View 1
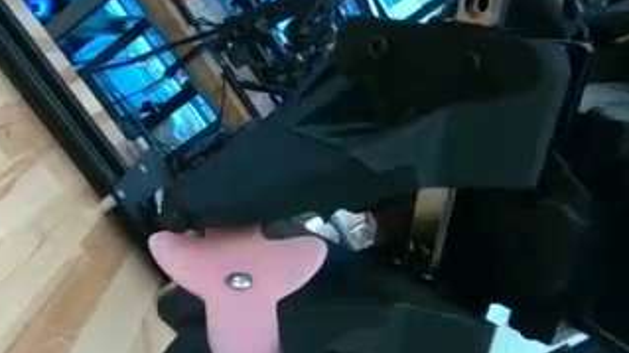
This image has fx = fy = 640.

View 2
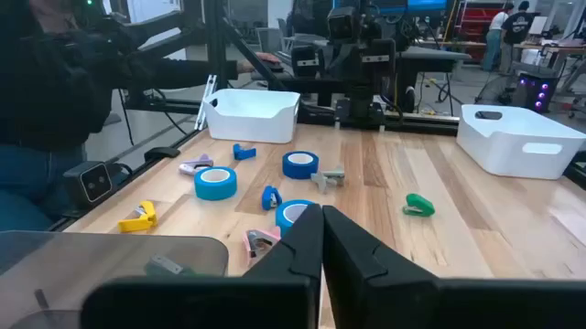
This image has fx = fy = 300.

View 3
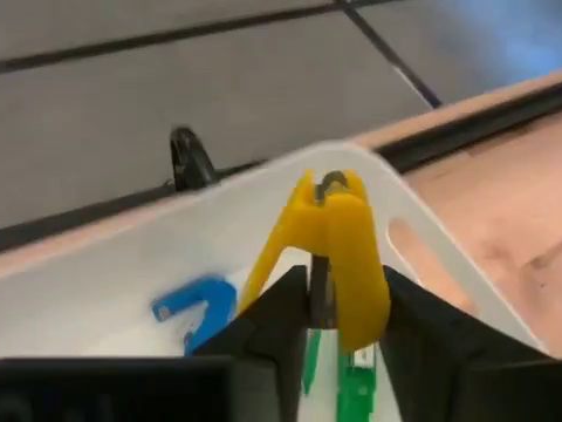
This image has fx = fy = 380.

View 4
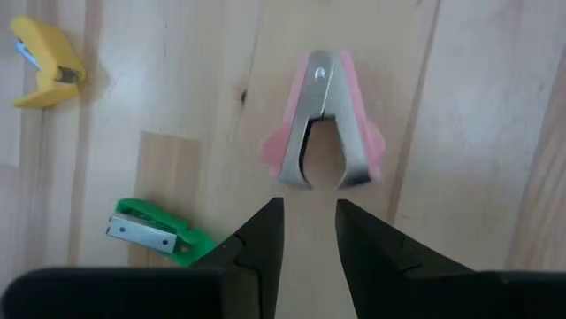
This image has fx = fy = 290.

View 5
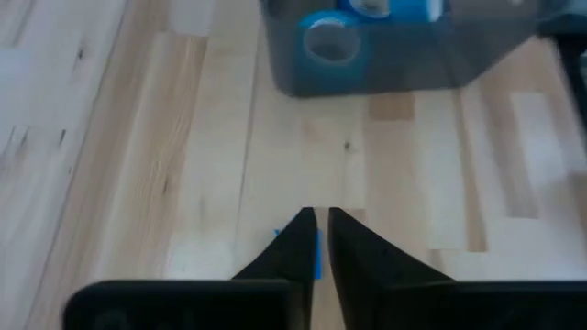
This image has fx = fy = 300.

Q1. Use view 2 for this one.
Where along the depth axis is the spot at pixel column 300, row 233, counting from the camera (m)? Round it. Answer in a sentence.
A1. The depth at the spot at pixel column 300, row 233 is 0.08 m.

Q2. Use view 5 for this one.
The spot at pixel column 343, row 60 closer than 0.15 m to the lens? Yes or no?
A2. No

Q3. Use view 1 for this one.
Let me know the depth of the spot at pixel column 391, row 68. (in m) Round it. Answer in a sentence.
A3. From the lens, the spot at pixel column 391, row 68 is about 0.16 m away.

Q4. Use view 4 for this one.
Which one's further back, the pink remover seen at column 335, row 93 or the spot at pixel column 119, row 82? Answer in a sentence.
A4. Comparing how far the pink remover seen at column 335, row 93 and the spot at pixel column 119, row 82 are from the camera, the farther is the spot at pixel column 119, row 82.

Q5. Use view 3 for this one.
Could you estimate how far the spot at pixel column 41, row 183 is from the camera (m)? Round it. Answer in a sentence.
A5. The spot at pixel column 41, row 183 appears at a camera distance of 1.26 m.

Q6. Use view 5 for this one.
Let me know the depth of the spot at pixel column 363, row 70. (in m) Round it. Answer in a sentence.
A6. The spot at pixel column 363, row 70 sits 0.22 m from the camera.

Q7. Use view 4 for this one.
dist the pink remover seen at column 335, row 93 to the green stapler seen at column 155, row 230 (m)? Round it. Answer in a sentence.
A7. The distance separating the pink remover seen at column 335, row 93 and the green stapler seen at column 155, row 230 is roughly 0.11 m.

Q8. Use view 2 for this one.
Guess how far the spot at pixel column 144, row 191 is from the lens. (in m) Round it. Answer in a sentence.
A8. By my estimate, the spot at pixel column 144, row 191 is 0.45 m from the camera.

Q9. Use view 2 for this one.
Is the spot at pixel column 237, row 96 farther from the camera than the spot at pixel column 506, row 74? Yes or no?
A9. No

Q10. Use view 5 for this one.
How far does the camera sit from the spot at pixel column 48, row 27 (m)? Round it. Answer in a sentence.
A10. The spot at pixel column 48, row 27 has a depth from the camera of 0.25 m.

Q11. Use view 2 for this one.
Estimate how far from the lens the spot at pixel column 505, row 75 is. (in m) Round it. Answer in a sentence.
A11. The distance from the camera to the spot at pixel column 505, row 75 is 3.77 m.

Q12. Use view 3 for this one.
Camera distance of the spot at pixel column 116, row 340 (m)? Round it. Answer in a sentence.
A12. The spot at pixel column 116, row 340 sits 0.19 m from the camera.

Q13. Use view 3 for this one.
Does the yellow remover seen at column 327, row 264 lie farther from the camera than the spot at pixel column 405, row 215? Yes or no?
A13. No

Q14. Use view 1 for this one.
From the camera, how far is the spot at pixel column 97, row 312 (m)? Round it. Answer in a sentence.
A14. Seen from the camera, the spot at pixel column 97, row 312 lies at a depth of 0.47 m.

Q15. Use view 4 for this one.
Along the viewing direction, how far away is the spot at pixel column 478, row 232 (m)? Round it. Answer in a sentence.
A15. Looking through the camera, the spot at pixel column 478, row 232 is about 0.12 m away.

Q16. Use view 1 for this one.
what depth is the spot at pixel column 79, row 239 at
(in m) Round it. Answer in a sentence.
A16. By my estimate, the spot at pixel column 79, row 239 is 0.52 m from the camera.

